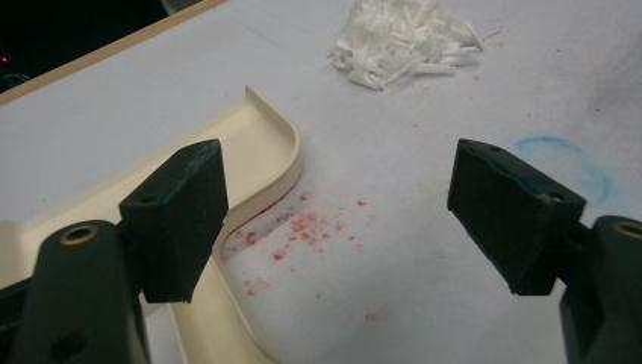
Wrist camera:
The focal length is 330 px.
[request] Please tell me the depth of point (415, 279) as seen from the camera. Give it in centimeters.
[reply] 14.4 cm
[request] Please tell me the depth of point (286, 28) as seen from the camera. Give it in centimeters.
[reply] 31.9 cm
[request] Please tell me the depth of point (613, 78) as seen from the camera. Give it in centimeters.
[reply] 19.8 cm
